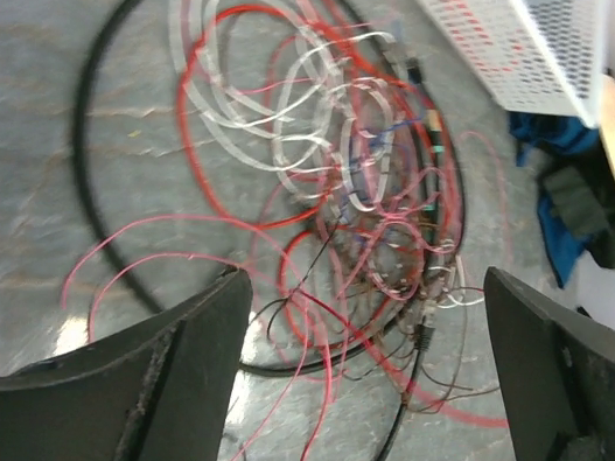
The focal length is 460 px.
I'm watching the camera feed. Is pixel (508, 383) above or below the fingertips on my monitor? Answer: Pixel (508, 383) appears below the fingertips in the picture.
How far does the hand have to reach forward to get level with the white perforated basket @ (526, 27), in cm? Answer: 30.0 centimetres from the fingertips.
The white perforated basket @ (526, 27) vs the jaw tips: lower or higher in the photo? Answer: In the photo, the white perforated basket @ (526, 27) appears higher than the jaw tips.
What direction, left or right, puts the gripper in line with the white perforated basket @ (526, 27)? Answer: Right, judging by the image.
